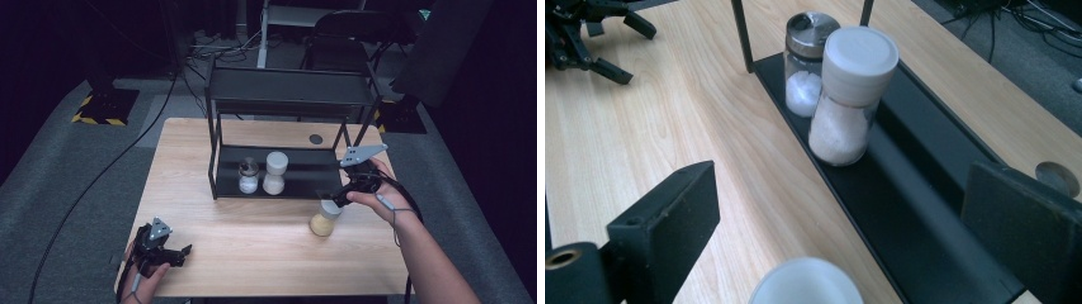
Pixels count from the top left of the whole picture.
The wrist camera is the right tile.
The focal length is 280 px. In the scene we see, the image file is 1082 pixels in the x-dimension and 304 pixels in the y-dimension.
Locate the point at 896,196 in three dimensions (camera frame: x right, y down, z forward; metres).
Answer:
(0.094, 0.049, 0.311)

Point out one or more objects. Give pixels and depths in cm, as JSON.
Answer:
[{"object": "pale lid", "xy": [806, 287], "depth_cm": 13.8}, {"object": "white-lidded jar", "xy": [849, 95], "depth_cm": 22.4}, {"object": "metal-lidded jar", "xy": [808, 60], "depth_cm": 27.9}]

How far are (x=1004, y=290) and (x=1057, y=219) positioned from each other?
0.888 ft

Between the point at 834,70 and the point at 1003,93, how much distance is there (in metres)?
0.343

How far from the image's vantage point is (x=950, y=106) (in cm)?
39.7

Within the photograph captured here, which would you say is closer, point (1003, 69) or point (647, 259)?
point (647, 259)

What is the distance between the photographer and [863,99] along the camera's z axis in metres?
0.227

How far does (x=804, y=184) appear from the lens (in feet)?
1.056

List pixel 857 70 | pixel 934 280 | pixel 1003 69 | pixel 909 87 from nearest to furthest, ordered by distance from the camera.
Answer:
pixel 857 70, pixel 934 280, pixel 909 87, pixel 1003 69

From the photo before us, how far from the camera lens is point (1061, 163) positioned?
1.174 ft

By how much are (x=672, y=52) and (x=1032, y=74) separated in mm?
1678

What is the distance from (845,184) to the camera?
31.4cm

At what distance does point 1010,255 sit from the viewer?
2.94 inches

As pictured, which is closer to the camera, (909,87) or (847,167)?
(847,167)

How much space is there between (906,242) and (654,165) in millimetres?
297

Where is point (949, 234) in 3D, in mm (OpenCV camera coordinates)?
(145, 88, 292)

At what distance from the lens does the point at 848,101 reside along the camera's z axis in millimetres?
230

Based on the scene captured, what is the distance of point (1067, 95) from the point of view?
133.7 centimetres
